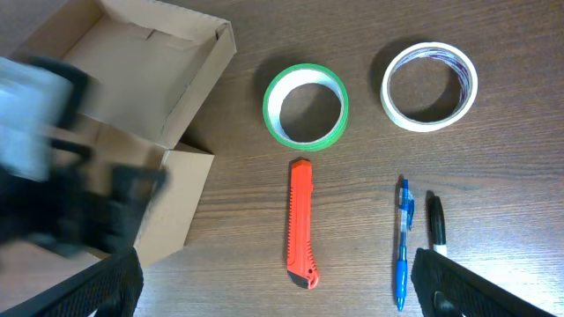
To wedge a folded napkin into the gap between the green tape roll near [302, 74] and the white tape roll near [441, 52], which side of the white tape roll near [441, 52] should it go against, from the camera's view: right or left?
left
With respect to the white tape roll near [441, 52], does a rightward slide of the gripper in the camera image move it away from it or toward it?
toward it
